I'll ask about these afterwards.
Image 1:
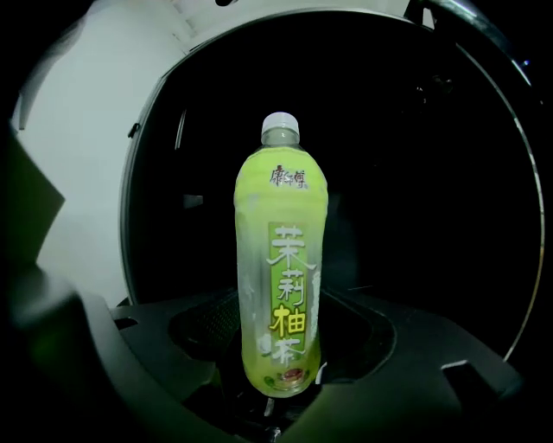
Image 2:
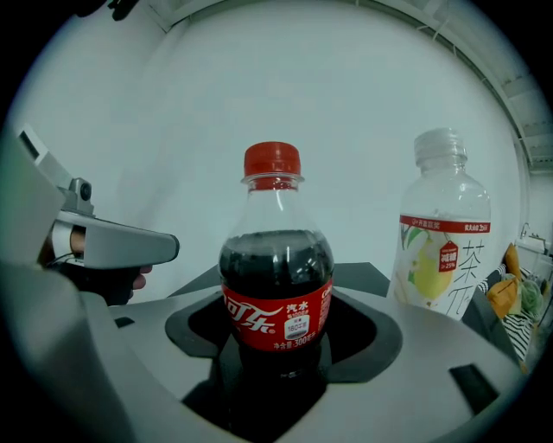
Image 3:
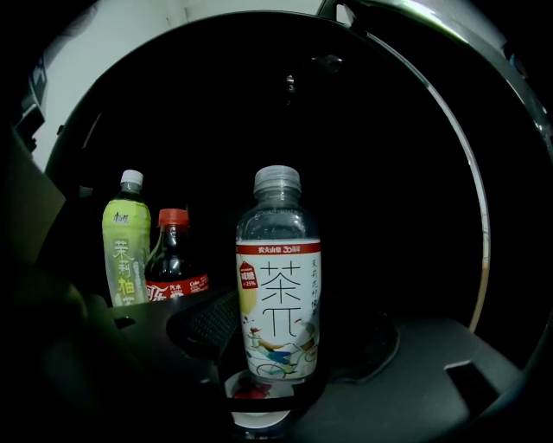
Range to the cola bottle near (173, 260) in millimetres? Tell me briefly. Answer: 90 millimeters from the camera.
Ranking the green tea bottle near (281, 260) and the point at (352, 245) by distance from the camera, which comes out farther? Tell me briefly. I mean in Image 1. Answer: The more distant is the point at (352, 245).
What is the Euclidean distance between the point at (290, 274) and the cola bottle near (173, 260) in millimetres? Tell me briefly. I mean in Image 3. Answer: ~97 millimeters
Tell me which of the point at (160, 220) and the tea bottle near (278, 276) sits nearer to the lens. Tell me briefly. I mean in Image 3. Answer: The tea bottle near (278, 276) is nearer.
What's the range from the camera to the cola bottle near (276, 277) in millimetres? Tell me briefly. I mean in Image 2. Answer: It's roughly 59 millimeters from the lens.
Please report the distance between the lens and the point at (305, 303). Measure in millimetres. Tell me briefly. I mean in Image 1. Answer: Looks like 62 millimeters.
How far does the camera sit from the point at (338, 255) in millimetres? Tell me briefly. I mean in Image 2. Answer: The point at (338, 255) sits about 360 millimeters away.
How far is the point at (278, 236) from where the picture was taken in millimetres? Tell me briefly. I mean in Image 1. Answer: It's roughly 63 millimeters from the lens.
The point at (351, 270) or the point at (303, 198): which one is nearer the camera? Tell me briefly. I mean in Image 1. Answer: Closer: the point at (303, 198)
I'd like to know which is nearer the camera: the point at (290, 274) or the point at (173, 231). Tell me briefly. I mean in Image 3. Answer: Going with the point at (290, 274).
